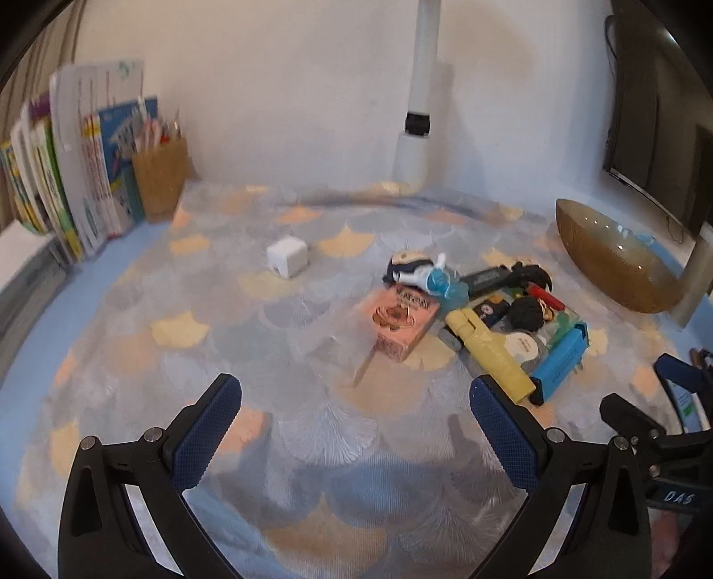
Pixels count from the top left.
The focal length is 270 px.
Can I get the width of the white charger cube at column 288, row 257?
about 4.0 centimeters
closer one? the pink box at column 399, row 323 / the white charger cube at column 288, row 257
the pink box
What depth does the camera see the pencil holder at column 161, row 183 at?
about 30.4 centimeters
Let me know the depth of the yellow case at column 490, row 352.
about 15.5 centimeters
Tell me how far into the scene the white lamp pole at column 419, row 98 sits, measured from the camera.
about 26.6 centimeters
